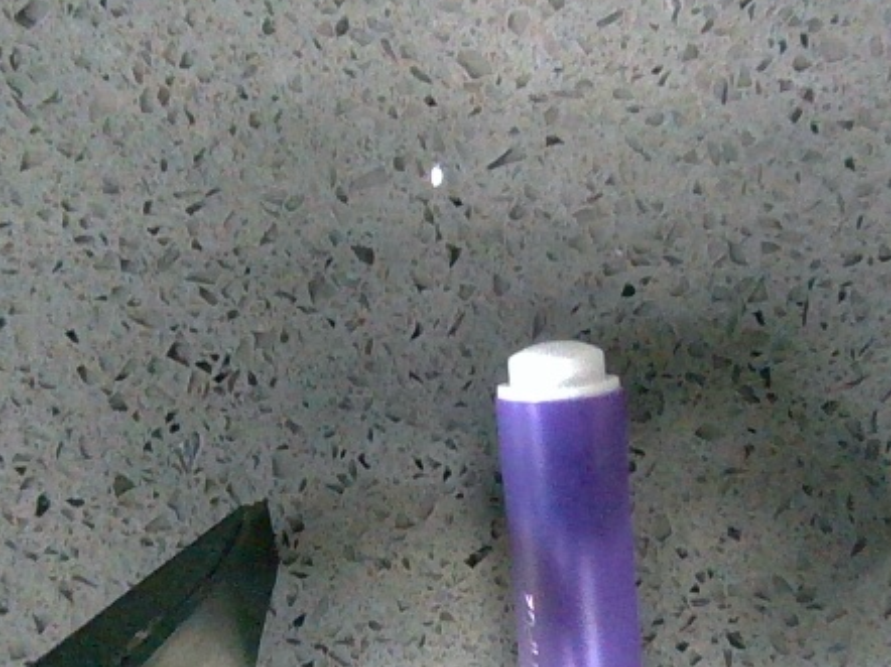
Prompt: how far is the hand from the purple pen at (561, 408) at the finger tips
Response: 1.9 centimetres.

